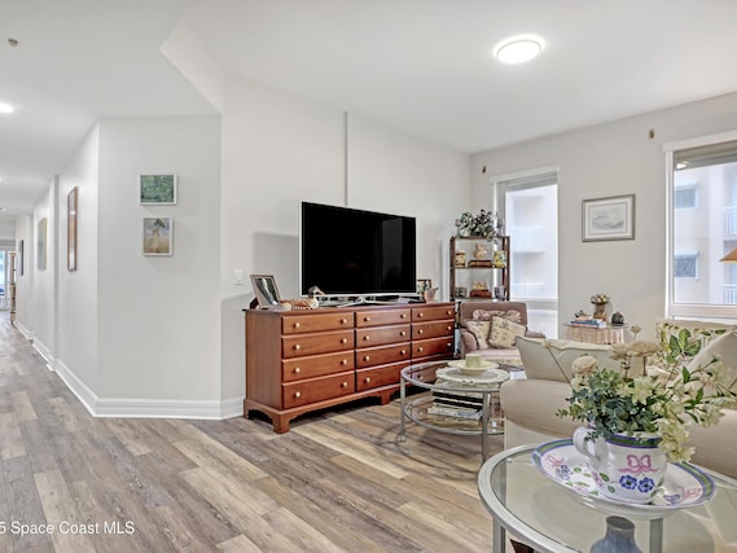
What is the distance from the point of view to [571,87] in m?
3.63

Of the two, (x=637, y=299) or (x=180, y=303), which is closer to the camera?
(x=180, y=303)

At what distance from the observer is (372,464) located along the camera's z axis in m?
2.51

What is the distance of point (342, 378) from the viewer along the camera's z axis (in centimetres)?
346

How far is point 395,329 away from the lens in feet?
12.7

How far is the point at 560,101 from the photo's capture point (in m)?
3.93

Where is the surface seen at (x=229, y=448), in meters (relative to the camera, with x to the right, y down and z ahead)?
(-0.89, 1.10, 2.77)

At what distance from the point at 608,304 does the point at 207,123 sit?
4154 millimetres

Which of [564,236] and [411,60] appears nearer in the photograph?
[411,60]

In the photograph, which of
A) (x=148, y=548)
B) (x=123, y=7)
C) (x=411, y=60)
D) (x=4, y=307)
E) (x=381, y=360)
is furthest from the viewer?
(x=4, y=307)

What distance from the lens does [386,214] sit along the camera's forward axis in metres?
4.22

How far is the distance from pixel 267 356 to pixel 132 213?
163 centimetres

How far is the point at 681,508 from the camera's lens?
3.48 feet

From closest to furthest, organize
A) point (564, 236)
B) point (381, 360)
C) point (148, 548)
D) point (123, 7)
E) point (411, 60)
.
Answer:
point (148, 548) → point (123, 7) → point (411, 60) → point (381, 360) → point (564, 236)

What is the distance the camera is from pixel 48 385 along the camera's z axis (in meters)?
4.45

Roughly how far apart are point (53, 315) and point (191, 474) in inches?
161

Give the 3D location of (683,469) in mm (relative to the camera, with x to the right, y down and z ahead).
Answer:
(891, 547, 1208)

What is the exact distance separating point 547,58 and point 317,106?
6.53ft

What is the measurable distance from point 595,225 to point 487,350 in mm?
1864

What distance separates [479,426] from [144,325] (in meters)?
2.70

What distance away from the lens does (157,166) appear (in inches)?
137

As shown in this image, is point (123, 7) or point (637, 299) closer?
point (123, 7)

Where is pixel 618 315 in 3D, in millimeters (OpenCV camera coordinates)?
(2455, 382, 4197)
